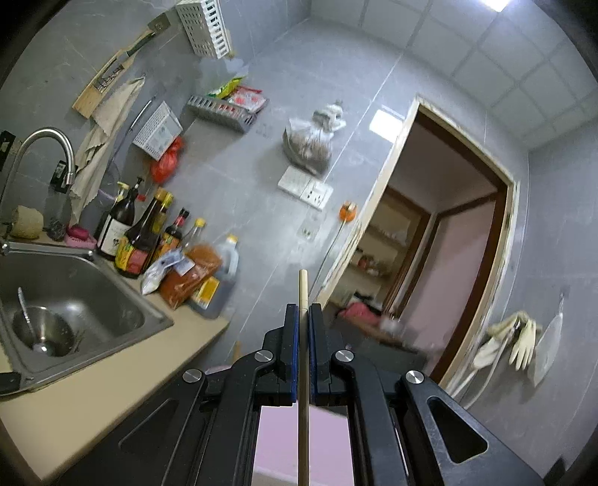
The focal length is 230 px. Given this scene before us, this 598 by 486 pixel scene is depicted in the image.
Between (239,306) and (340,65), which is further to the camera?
(340,65)

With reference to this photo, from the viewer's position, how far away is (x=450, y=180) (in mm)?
1595

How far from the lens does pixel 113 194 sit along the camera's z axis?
53.1 centimetres

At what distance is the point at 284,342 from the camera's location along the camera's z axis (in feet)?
0.291

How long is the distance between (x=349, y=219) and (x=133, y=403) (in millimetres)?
724

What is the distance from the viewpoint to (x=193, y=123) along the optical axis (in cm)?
73.6

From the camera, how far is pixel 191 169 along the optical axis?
2.385 ft

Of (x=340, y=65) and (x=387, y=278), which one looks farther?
(x=387, y=278)

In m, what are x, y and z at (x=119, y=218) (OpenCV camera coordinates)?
(-0.517, -0.096, 0.500)

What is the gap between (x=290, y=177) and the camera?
728 mm

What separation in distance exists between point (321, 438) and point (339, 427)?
0.072m

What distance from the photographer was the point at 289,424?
1.067ft

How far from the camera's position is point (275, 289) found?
0.717 meters

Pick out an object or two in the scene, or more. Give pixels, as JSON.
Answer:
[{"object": "wooden chopstick", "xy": [303, 374]}, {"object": "steel sink", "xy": [75, 318]}]

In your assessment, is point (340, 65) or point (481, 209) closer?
point (340, 65)

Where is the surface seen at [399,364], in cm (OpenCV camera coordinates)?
(55.3, 62.3, 108.4)

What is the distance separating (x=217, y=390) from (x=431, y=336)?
1542 mm

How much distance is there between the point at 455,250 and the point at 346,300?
100.0cm
